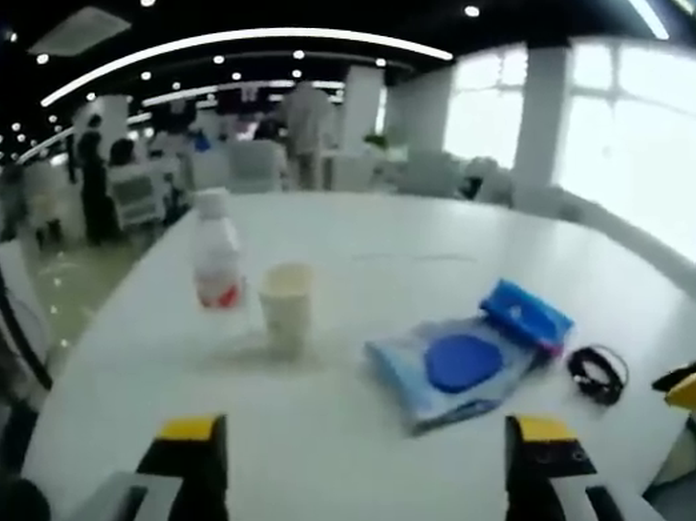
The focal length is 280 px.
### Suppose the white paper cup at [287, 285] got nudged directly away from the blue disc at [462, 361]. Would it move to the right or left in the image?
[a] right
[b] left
[b] left

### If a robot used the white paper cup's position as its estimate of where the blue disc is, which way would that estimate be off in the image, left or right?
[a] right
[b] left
[b] left

